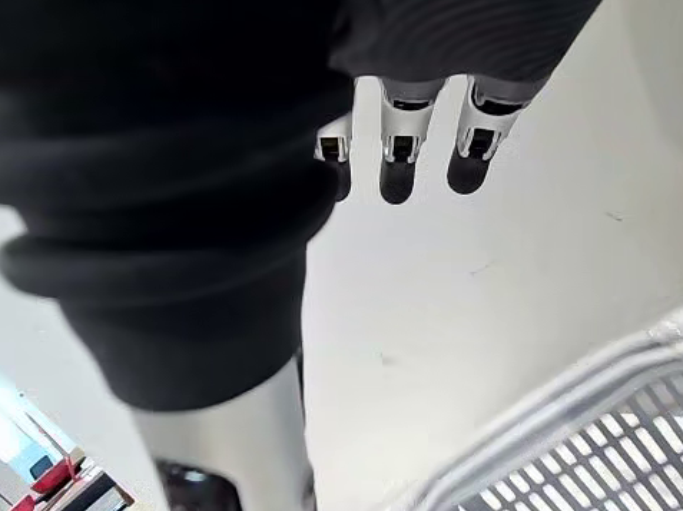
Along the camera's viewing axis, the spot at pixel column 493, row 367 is 0.583 m out.
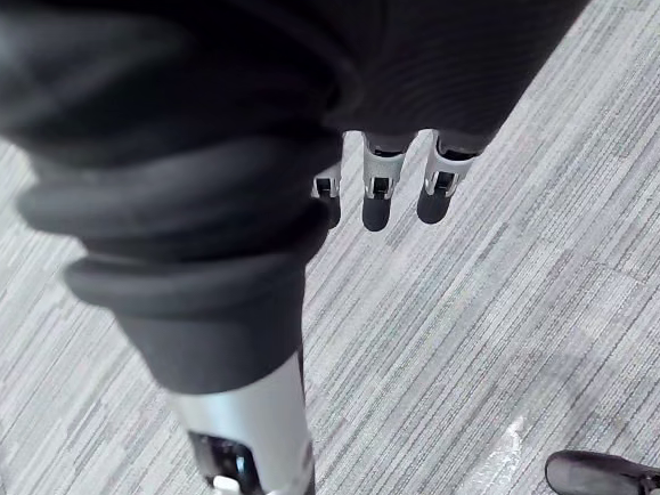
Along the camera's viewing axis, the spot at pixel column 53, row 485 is 0.797 m out.
